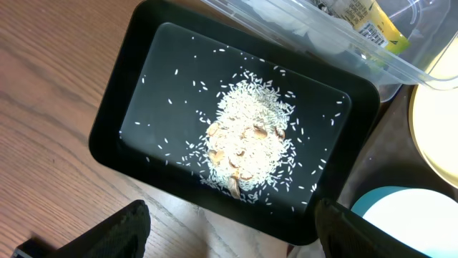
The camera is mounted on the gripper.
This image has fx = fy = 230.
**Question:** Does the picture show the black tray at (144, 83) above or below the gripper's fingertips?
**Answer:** above

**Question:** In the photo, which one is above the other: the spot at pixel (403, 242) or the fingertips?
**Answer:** the fingertips

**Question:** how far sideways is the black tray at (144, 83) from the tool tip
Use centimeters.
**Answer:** left: 10.6 cm

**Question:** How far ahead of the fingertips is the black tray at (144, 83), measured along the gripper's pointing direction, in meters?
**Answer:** 0.208 m

